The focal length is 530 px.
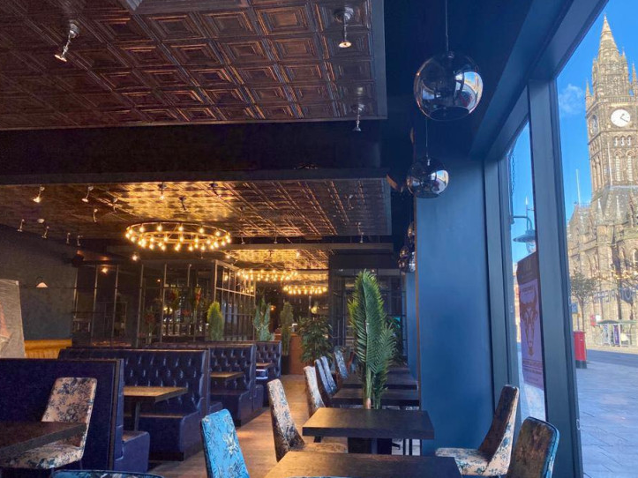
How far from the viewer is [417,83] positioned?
2.50 m

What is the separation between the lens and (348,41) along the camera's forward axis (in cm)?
398

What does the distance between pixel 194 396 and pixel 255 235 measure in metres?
6.25

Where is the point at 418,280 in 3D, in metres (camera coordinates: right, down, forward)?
(0.97, 0.40, 5.11)

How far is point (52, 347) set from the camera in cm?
1082

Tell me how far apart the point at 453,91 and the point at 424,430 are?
189cm

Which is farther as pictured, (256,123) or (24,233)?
(24,233)

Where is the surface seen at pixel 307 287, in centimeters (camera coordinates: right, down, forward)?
(-46, 196, 2166)

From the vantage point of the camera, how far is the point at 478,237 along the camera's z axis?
203 inches

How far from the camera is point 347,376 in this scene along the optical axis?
307 inches

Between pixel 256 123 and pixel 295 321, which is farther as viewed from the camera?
pixel 295 321

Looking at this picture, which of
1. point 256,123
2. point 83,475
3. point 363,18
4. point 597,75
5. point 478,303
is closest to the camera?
point 83,475

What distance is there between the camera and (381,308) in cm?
519

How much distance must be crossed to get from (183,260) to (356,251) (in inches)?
198

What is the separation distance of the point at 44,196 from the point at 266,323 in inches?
291

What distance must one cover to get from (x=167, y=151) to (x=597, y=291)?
221 inches

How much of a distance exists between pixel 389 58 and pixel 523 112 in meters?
1.63

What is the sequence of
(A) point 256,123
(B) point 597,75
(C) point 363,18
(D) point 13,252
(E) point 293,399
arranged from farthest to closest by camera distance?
(D) point 13,252 → (E) point 293,399 → (A) point 256,123 → (C) point 363,18 → (B) point 597,75

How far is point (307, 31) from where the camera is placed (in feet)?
12.9

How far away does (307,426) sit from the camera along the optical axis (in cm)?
316

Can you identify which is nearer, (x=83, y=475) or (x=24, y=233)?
(x=83, y=475)

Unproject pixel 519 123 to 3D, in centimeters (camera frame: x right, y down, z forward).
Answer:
(166, -96, 435)

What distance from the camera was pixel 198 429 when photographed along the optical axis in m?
6.05
